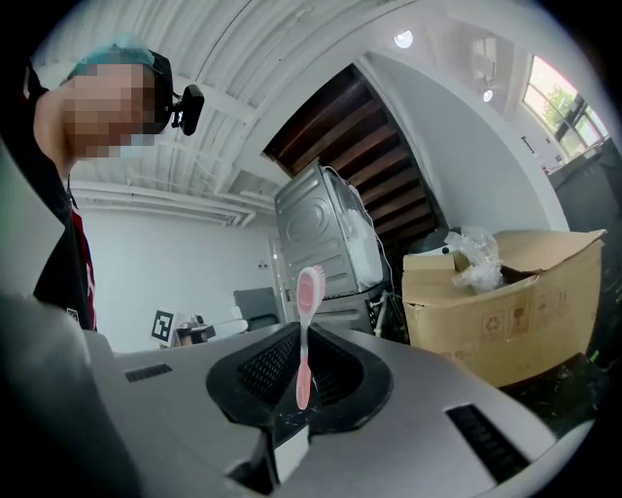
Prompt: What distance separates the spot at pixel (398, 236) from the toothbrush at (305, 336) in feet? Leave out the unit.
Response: 7.6

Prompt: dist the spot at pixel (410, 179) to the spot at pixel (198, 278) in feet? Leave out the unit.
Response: 9.4

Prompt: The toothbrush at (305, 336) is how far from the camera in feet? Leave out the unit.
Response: 0.3

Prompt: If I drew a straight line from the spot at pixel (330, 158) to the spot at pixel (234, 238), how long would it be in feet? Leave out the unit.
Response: 6.1

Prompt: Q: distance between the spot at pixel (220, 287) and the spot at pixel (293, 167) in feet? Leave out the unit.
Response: 6.1

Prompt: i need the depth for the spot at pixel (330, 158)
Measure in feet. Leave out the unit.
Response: 4.9

